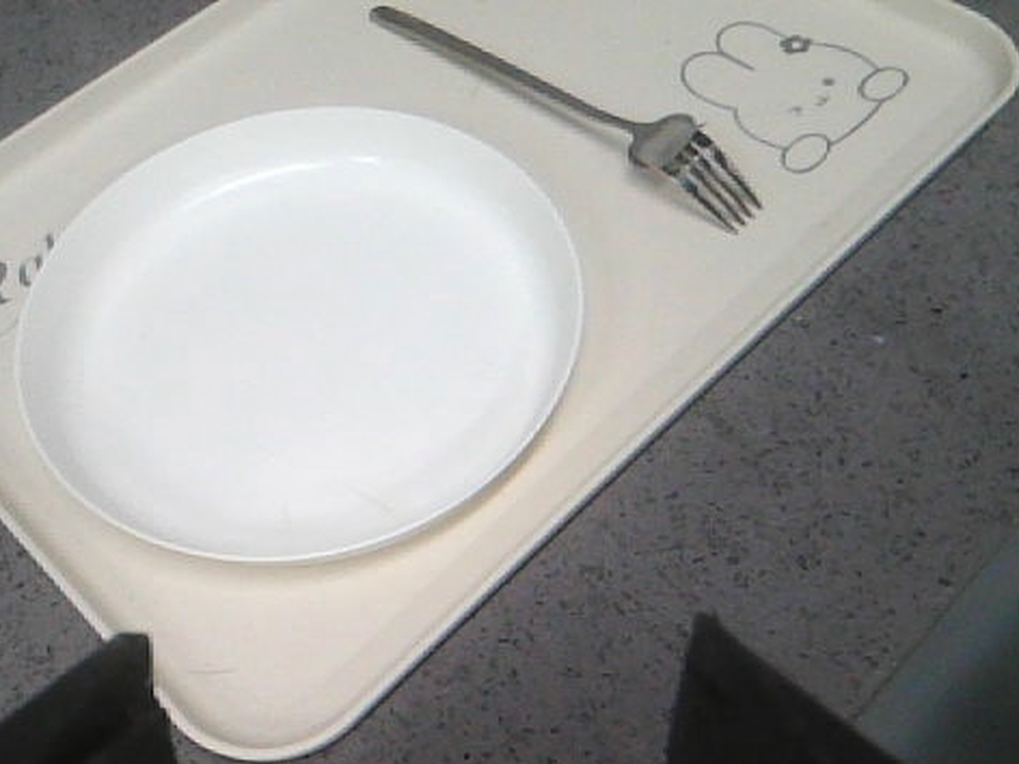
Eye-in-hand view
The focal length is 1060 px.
**The white plate seen at [296, 335] less wide than 10 centimetres? Answer yes or no.**
no

**Need to know the nearer one: the tray seen at [279, 652] or the white plate seen at [296, 335].**
the tray

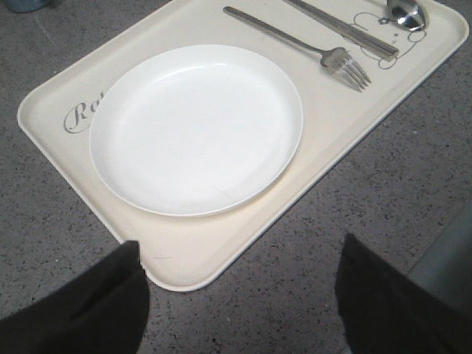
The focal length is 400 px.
**Need to know the nearer one: the white plate seen at [194, 131] or the tray seen at [188, 251].**
the tray

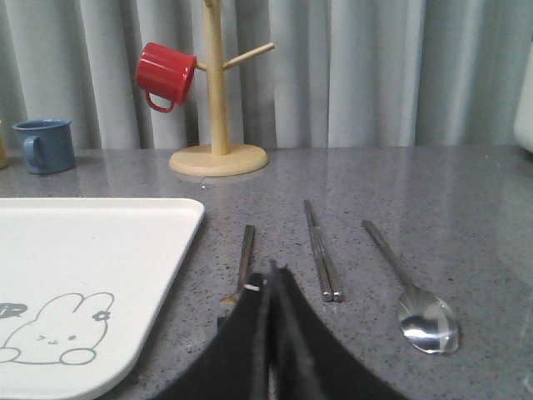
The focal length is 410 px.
**Need to know the nearer one: the tray seen at [89, 266] or the red cup seen at [165, 70].**
the tray

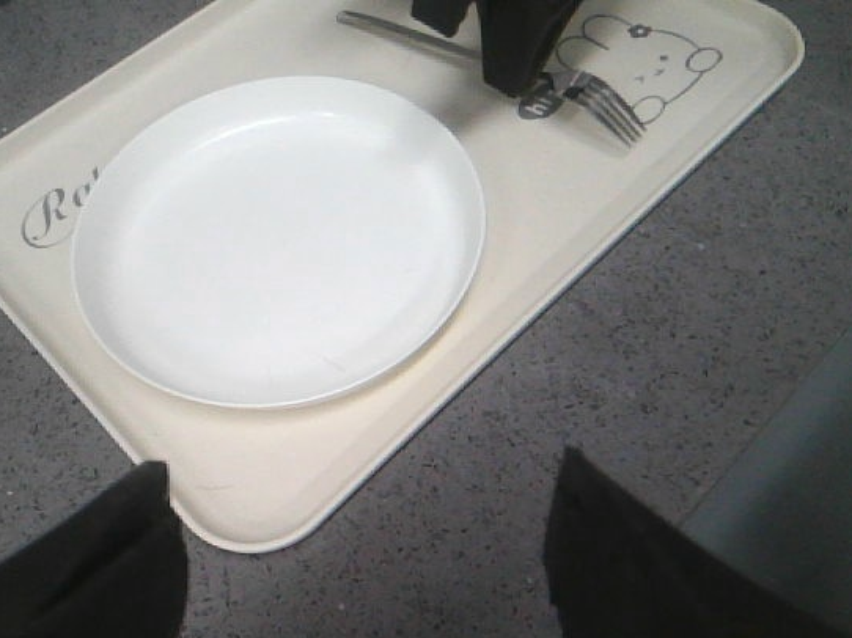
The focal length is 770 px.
**Need to know the nearer one: the plate seen at [279, 242] or the tray seen at [261, 478].**
the tray

